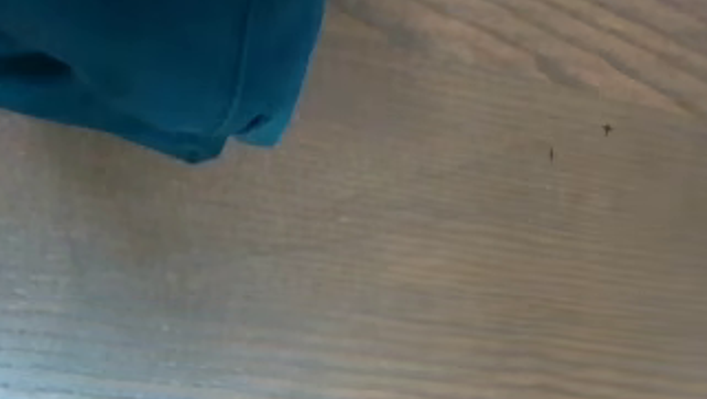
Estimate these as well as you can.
Query: What's the camera's distance to pixel <368, 58>?
A: 34 cm
B: 16 cm
C: 4 cm
D: 8 cm
Result: A: 34 cm
Query: I'm trying to figure out if pixel <642, 375> or pixel <45, 382> is closer to the camera. Which?
A: pixel <45, 382>
B: pixel <642, 375>
Result: A: pixel <45, 382>
Query: Let me know whether pixel <615, 378> is farther from the camera than 67 cm.
A: No
B: Yes
Result: A: No
Query: Camera-wise, pixel <575, 247> or pixel <285, 384>, which is closer?
A: pixel <285, 384>
B: pixel <575, 247>
Result: A: pixel <285, 384>
Query: Quick one: depth of pixel <516, 126>?
A: 23 cm
B: 57 cm
C: 91 cm
D: 36 cm
Result: D: 36 cm
Query: need distance pixel <575, 247> to pixel <615, 378>
A: 8 cm
B: 15 cm
C: 22 cm
D: 11 cm
Result: A: 8 cm
Query: If you stretched a string from pixel <368, 58> straight to pixel <285, 384>, how long would it be?
A: 15 cm
B: 7 cm
C: 31 cm
Result: A: 15 cm
